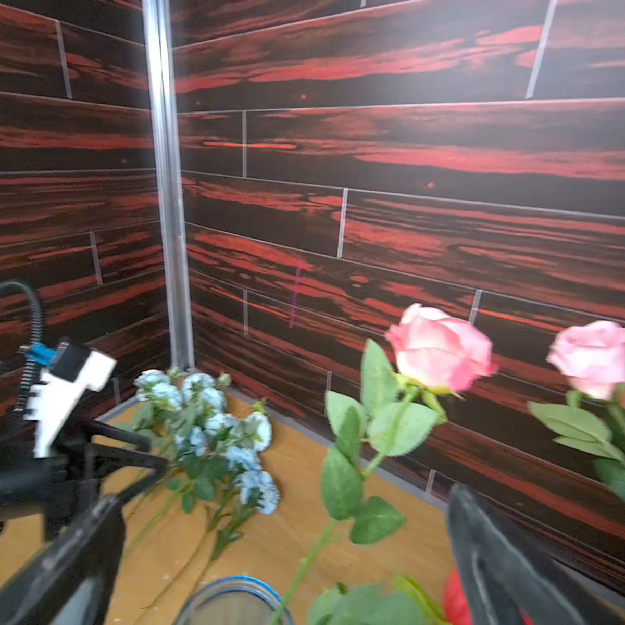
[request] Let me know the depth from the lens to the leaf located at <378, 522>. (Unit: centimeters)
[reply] about 25.2 cm
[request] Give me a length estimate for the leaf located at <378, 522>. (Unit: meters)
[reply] about 0.037 m
